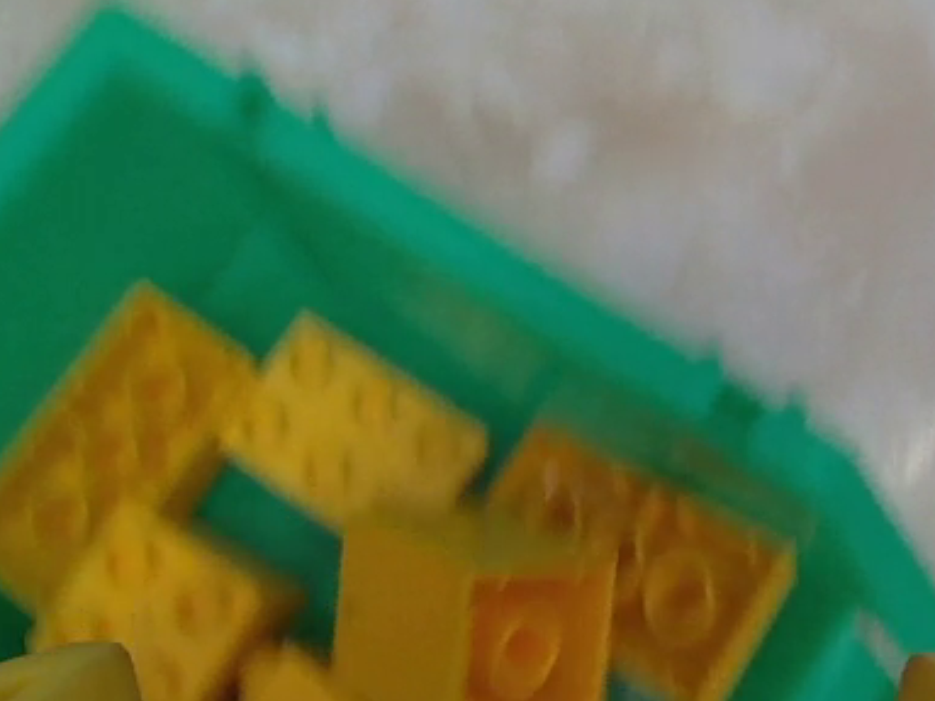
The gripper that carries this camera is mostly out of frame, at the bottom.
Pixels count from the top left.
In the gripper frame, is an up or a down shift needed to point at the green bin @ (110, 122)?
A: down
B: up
B
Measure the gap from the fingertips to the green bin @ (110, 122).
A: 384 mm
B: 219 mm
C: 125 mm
C
